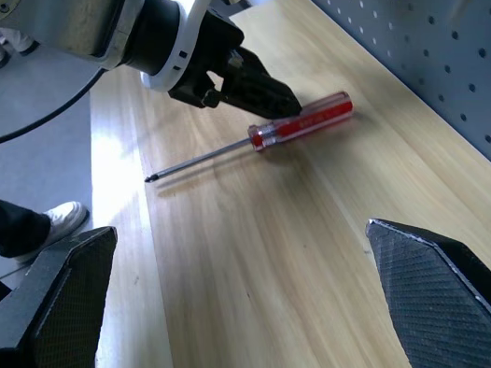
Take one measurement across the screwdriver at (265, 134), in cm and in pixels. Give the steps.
Physical span: about 18.2 cm
Edges: (144, 180), (351, 102)
Span in the image = sqrt((351 - 144)^2 + (180 - 102)^2) = 221 px
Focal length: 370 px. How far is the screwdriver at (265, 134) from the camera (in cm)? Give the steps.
Depth = focal length * physical span / span in the image = 370 * 18.2 / 221 = 30.5 cm
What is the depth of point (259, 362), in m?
0.208
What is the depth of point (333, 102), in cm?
29.5
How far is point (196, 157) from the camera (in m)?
0.315
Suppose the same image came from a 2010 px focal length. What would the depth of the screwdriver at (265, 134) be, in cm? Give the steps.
Depth = focal length * physical span / span in the image = 2010 * 18.2 / 221 = 165.5 cm
